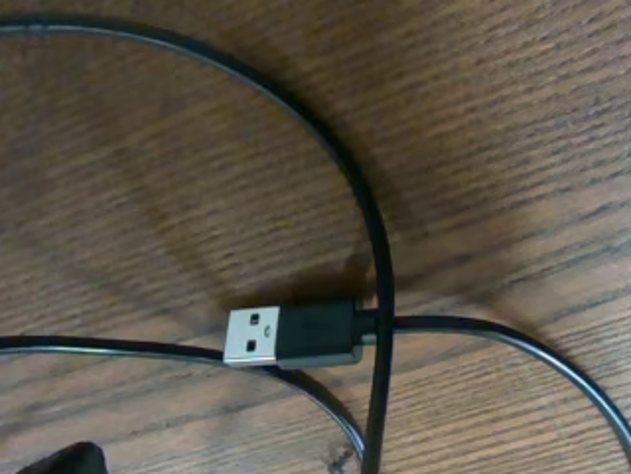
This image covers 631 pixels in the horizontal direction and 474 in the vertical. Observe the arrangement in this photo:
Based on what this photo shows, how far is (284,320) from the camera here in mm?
141

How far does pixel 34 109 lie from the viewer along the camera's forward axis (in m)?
0.146

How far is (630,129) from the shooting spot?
0.117m

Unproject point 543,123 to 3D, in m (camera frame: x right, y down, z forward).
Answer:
(0.045, -0.022, 0.121)

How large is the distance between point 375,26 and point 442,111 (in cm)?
2.1

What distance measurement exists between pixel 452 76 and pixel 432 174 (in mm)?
20

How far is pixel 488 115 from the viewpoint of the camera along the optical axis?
0.123m

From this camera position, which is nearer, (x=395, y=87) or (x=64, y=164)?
(x=395, y=87)

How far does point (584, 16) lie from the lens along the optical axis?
0.114 m

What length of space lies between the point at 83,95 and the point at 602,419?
13.3 cm

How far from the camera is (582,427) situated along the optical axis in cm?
13.8

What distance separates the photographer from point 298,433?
156 mm

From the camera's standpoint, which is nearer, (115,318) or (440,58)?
(440,58)

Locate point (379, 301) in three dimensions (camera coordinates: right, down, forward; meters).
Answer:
(0.014, 0.014, 0.138)

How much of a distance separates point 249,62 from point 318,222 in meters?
0.035

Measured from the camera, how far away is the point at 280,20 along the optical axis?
0.128 metres

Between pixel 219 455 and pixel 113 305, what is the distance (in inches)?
1.77

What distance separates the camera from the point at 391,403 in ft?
0.485

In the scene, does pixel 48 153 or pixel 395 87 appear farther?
pixel 48 153

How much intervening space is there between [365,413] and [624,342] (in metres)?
0.061

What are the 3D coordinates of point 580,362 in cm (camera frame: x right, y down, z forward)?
(5.9, 2.8, 13.4)
